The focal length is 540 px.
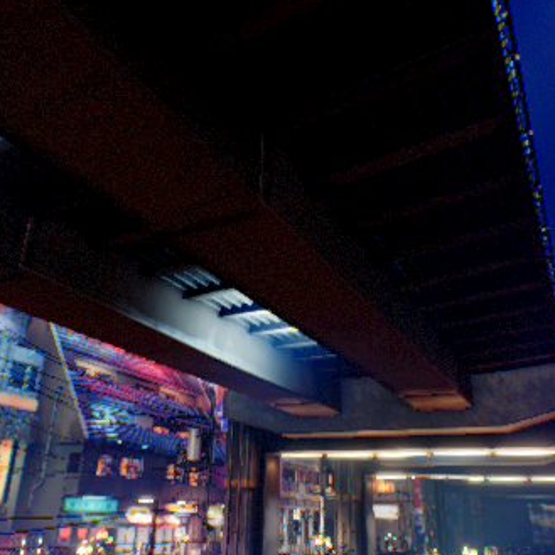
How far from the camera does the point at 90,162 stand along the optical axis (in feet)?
23.3

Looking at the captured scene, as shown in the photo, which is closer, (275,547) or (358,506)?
(275,547)

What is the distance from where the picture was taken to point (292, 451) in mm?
25467

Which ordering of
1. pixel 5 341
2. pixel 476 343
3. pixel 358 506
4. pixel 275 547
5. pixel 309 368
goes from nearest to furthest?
pixel 476 343, pixel 309 368, pixel 275 547, pixel 5 341, pixel 358 506

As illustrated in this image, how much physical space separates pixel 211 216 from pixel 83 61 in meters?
3.27

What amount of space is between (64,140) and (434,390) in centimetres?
1592

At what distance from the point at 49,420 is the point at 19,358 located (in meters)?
4.82

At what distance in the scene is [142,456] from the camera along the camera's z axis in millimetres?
37717

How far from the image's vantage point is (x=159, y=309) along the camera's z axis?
13.9 metres

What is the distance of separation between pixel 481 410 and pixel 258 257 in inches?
590

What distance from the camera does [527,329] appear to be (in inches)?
683

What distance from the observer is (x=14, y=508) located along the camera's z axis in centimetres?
2998

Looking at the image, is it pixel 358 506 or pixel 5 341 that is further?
pixel 358 506

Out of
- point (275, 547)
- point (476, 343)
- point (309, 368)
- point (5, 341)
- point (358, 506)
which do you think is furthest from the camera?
point (358, 506)

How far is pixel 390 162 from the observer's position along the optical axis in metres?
9.31

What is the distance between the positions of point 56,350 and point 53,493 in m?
9.40

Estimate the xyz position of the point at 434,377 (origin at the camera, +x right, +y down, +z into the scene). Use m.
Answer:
(4.92, 3.19, 17.34)

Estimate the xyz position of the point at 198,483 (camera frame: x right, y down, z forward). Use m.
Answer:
(-6.19, 15.85, 40.75)

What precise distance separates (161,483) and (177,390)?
12.3 metres

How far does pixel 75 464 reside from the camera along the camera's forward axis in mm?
32395

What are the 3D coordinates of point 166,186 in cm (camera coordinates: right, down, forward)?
(-160, -128, 760)

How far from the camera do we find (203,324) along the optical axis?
15592mm
